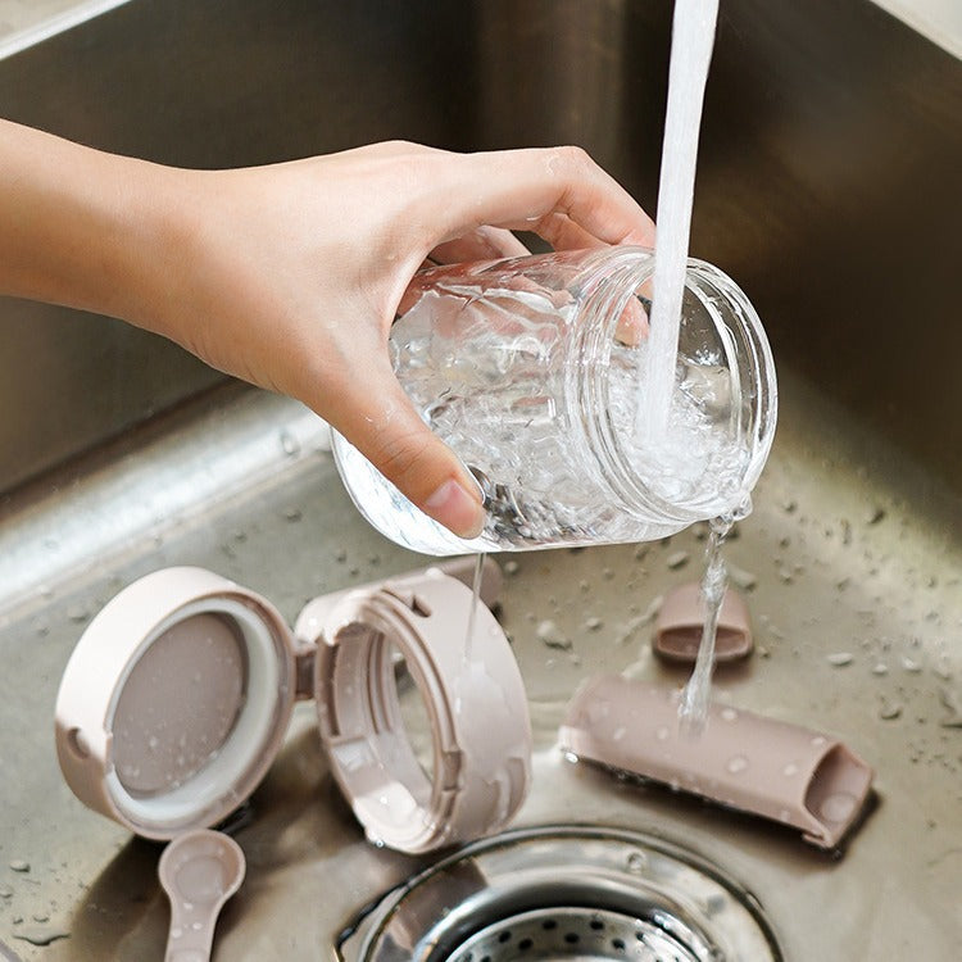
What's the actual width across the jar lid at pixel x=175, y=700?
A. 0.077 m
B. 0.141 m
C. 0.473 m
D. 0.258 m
A
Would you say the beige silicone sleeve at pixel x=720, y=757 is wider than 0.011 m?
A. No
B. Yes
B
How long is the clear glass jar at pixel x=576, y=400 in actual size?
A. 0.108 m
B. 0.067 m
A
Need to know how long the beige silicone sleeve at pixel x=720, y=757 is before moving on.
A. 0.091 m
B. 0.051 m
A
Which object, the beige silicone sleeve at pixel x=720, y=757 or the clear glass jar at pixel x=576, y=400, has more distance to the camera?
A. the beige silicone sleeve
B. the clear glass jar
A
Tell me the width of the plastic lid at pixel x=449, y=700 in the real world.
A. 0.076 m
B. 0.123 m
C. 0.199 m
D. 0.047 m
A
